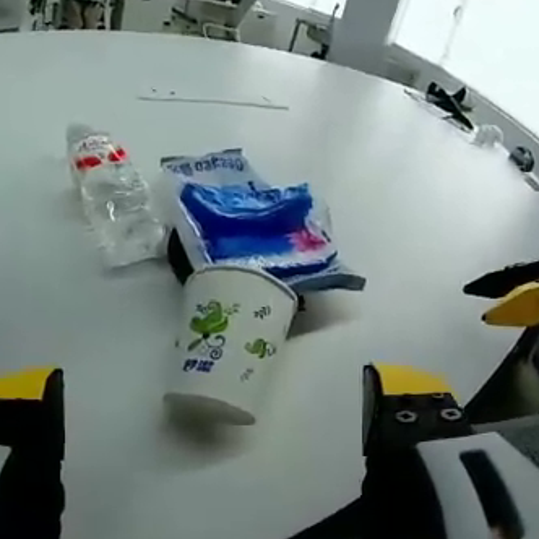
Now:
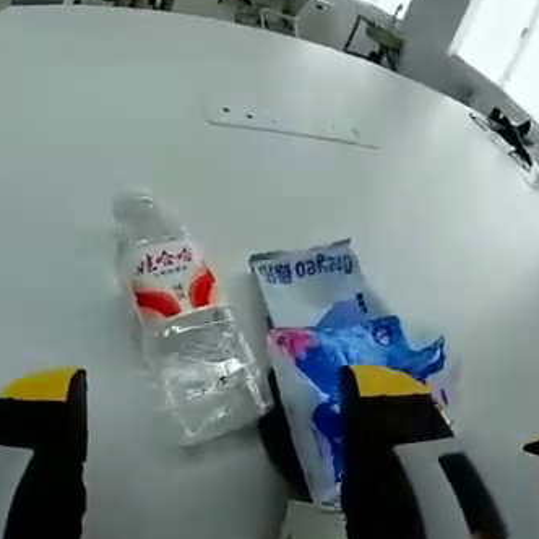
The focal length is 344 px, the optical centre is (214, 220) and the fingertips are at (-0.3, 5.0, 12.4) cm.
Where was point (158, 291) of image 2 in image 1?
[89, 156]
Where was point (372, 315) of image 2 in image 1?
[258, 189]
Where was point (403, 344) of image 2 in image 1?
[276, 196]
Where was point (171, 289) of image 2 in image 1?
[97, 155]
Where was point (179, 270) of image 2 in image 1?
[103, 147]
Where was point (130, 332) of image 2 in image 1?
[78, 208]
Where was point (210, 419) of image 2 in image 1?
[130, 243]
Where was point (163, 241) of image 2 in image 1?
[93, 135]
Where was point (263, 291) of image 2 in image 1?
[171, 180]
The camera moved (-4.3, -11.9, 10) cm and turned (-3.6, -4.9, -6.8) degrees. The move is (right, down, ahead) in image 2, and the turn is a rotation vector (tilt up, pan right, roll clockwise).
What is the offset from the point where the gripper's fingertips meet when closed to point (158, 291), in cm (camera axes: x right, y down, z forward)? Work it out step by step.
Match in image 1: (89, 156)
Lens distortion: small
Without the rotation = (89, 156) rotated by (3.6, 4.9, 6.8) degrees = (129, 123)
Parallax in y = 123 − 291 = -168 px
Pixels from centre = 123 − 220 = -97 px
Depth = (focal length × move down − pixels from centre × move ahead) ÷ parallax = (344 × (-11.9) − (-97) × 10) ÷ (-168) = (-4093.6 − (-970)) ÷ (-168) = -3123.6 ÷ (-168) = 18.6 cm
Right of the camera = (x − centre x) × depth ÷ focal length = (158 − 214) × 18.6 ÷ 344 = -3.0 cm
Down from the camera = (y − centre y) × depth ÷ focal length = (291 − 220) × 18.6 ÷ 344 = 3.8 cm
Offset = (right, down, depth) − fingertips = (-3.0, 3.8, 18.6) − (-0.3, 5.0, 12.4) = (-2.7, -1.2, 6.2) cm
Would the fingertips close on that exact spot? no
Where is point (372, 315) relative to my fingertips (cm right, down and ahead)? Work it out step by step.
Match in image 1: (258, 189)
Lens distortion: large, but it mostly cancels out here
Without the rotation = (258, 189) rotated by (3.6, 4.9, 6.8) degrees = (293, 174)
Parallax in y = 174 − 315 = -141 px
Pixels from centre = 174 − 220 = -46 px
Depth = (focal length × move down − pixels from centre × move ahead) ÷ parallax = (344 × (-11.9) − (-46) × 10) ÷ (-141) = (-4093.6 − (-460)) ÷ (-141) = -3633.6 ÷ (-141) = 25.8 cm
Right of the camera ≈ 13.2 cm
Down from the camera ≈ 7.9 cm
Offset = (right, down, depth) − fingertips = (13.2, 7.9, 25.8) − (-0.3, 5.0, 12.4) = (13.5, 2.9, 13.4) cm
Would the fingertips close on that exact spot? no
